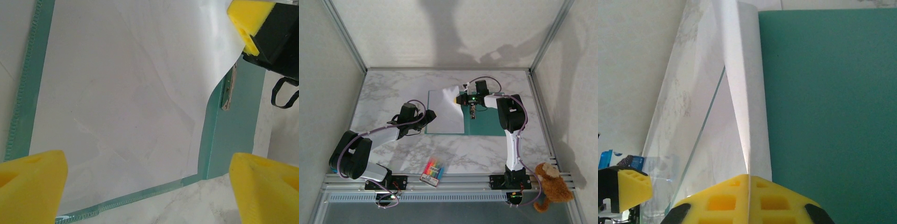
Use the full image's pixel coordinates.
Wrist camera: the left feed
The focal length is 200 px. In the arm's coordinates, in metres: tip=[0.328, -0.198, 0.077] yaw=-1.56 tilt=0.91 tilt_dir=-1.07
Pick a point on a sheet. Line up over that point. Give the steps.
Sheet: at (132, 74)
Where the gripper would land: (78, 133)
Error right in the image ~ 0.049 m
Error up in the image ~ 0.039 m
Image right, in the arm's axes = (cos(yaw), sin(yaw)) = (cos(-1.56), sin(-1.56)) = (0.011, -1.000)
Image up, in the arm's axes = (-sin(yaw), cos(yaw)) = (1.000, 0.011)
Move = error right * image right + error up * image up = 0.049 * (0.011, -1.000) + 0.039 * (1.000, 0.011) = (0.040, -0.049) m
Target = tip + move = (0.328, -0.198) + (0.040, -0.049) = (0.368, -0.247) m
Distance to move = sqrt(0.040**2 + (-0.049)**2) = 0.063 m
Lined up already (within 0.02 m)? 0.063 >= 0.02, so no
